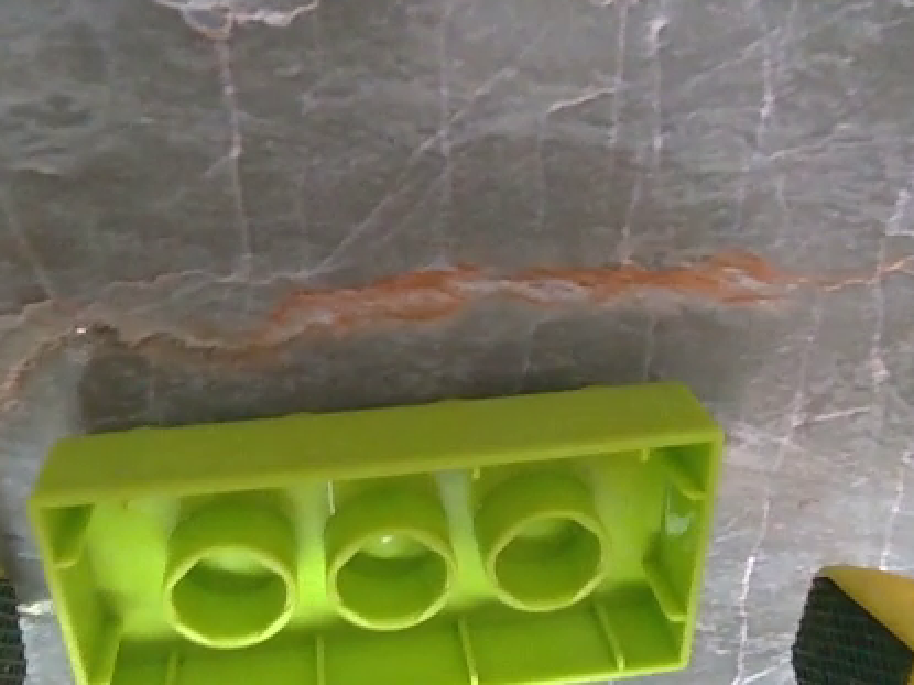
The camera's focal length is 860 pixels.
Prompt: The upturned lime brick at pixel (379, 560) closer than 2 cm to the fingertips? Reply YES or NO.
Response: YES.

